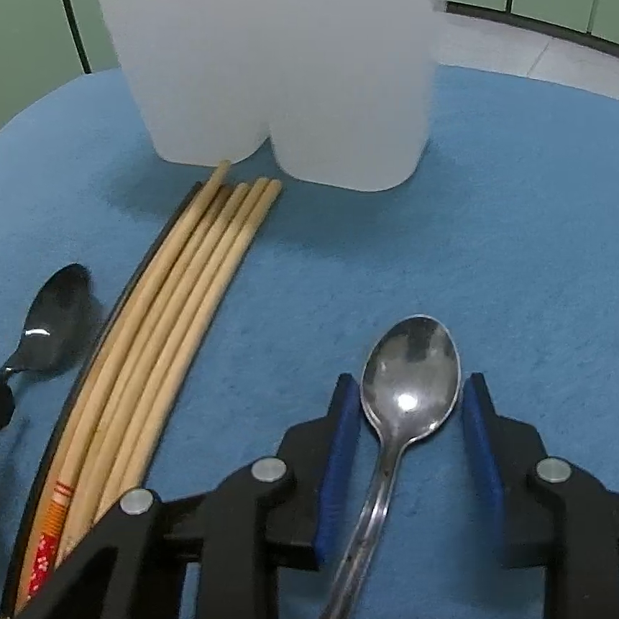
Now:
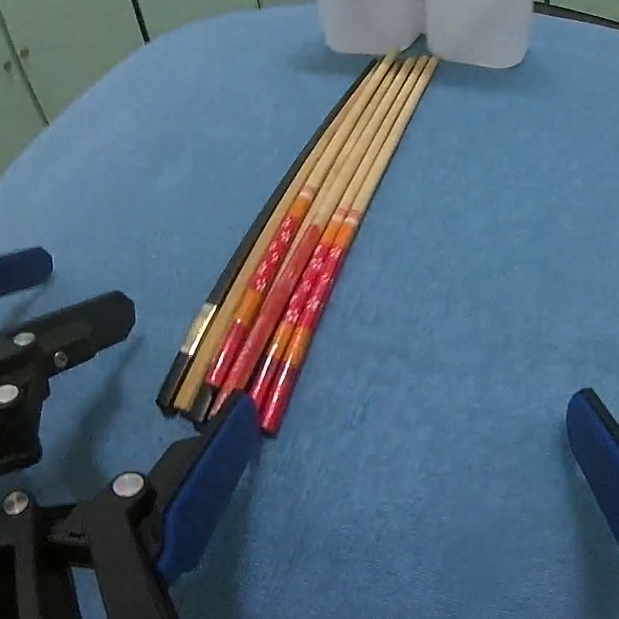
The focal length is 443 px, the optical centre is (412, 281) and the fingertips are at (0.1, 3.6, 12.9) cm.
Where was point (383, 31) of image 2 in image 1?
[224, 128]
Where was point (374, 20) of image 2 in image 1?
[210, 113]
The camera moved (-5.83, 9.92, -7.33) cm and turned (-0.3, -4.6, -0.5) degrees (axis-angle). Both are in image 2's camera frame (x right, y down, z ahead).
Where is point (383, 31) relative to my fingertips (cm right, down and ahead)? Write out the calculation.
In image 1: (224, 128)
Lens distortion: too large to triangulate
Depth ≈ 25.2 cm
Right of the camera ≈ -1.9 cm
Down from the camera ≈ -16.1 cm
From the fingertips = (right, down, depth) - fingertips = (-1.9, -16.1, 25.2) - (0.1, 3.6, 12.9) = (-2.0, -19.7, 12.3) cm
Between the fingers? no
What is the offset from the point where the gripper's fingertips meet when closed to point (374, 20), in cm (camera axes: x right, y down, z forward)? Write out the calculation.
In image 1: (210, 113)
Lens distortion: too large to triangulate
Depth ≈ 24.6 cm
Right of the camera ≈ -2.5 cm
Down from the camera ≈ -16.6 cm
From the fingertips = (right, down, depth) - fingertips = (-2.5, -16.6, 24.6) - (0.1, 3.6, 12.9) = (-2.6, -20.2, 11.7) cm
Between the fingers? no
